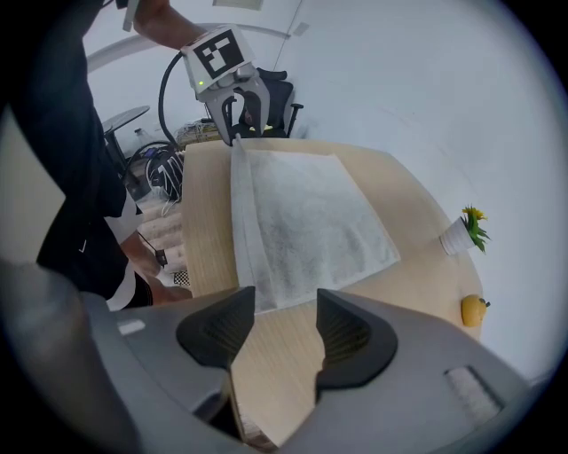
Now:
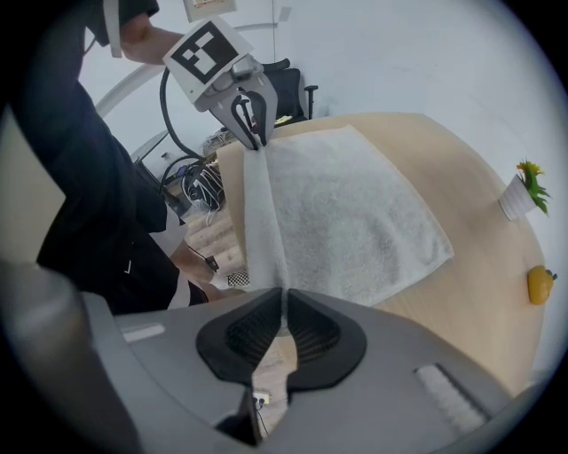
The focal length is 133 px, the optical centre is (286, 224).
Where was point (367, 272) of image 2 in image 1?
[287, 278]
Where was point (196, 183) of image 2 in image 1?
[161, 169]
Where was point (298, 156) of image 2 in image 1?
[256, 170]
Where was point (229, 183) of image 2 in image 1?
[188, 181]
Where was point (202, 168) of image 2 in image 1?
[171, 155]
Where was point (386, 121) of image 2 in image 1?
[349, 153]
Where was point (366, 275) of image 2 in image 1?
[285, 280]
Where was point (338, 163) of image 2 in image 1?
[288, 183]
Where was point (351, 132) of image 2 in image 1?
[312, 158]
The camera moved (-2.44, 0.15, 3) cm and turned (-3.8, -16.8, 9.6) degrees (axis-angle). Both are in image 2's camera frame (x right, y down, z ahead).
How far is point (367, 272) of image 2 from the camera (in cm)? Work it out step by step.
In image 1: (287, 278)
Lens distortion: too large to triangulate
Depth ≈ 11.0 cm
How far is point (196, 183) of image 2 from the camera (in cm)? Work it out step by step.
In image 1: (161, 169)
Lens distortion: too large to triangulate
Depth ≈ 90.0 cm
